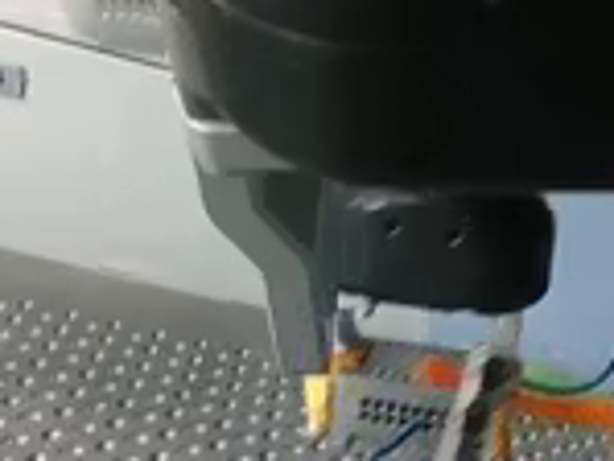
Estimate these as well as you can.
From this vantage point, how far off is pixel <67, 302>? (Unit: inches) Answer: 23.9
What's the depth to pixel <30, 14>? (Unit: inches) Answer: 41.8
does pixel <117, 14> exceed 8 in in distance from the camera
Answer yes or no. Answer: yes
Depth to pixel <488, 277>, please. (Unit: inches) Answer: 13.7
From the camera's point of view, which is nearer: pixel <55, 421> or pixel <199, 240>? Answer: pixel <55, 421>
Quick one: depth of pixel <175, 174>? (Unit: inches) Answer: 42.5
